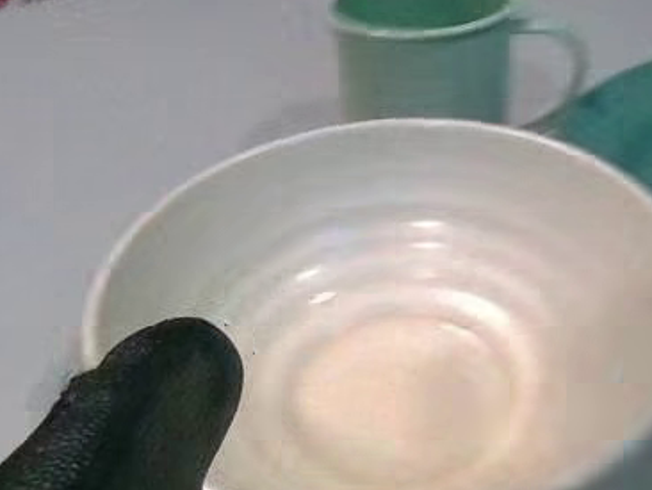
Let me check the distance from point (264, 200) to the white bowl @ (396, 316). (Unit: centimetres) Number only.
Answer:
5.9
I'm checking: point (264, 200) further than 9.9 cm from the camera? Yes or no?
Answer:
yes
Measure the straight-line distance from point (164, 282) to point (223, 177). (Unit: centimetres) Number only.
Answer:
3.9
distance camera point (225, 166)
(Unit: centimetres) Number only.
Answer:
23.7
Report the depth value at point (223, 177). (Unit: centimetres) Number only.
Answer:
23.7
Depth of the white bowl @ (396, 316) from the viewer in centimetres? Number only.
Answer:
24.7
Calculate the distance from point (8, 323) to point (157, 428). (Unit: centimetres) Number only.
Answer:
25.9
